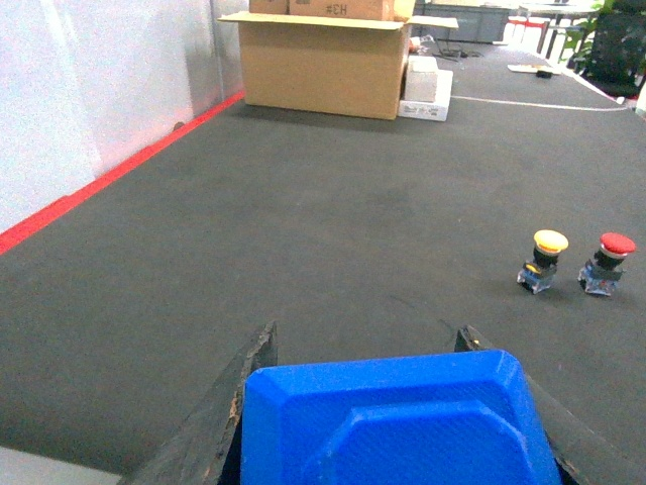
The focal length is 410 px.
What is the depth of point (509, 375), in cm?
6.6
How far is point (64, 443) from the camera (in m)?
0.361
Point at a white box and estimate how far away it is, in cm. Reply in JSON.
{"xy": [420, 110], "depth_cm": 117.0}
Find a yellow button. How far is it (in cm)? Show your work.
Location: (550, 241)
Edges: (535, 241), (567, 241)
Apparent span = 567 − 535 = 32 px
Real span ≈ 3.7 cm
Distance = focal length × real span / apparent span = 410 × 3.7 / 32 = 47.4 cm
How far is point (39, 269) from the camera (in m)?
0.555
